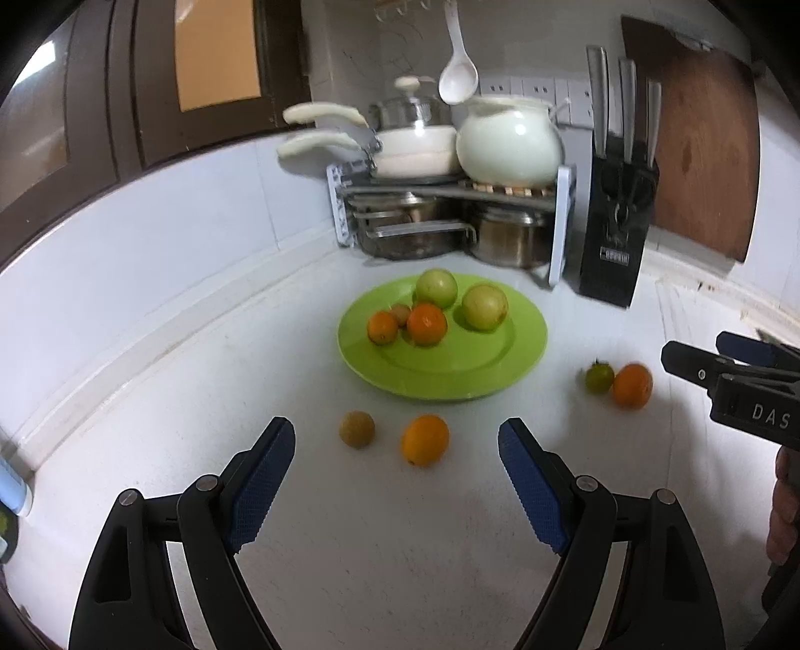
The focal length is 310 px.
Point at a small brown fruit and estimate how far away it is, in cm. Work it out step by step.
Location: (356, 429)
Opposite edges: (338, 430), (375, 430)
Span in pixels = 375 - 338 = 37 px
Actual span ≈ 2.8 cm
Distance = focal length * actual span / span in pixels = 310 * 2.8 / 37 = 23.5 cm
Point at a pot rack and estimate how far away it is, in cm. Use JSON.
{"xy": [517, 198], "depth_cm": 34.0}
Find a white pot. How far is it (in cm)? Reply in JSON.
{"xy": [510, 140], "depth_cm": 30.1}
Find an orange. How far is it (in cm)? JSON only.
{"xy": [425, 440], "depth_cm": 19.9}
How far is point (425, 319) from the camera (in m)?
0.294
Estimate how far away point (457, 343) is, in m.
0.312
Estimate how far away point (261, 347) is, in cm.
34.9
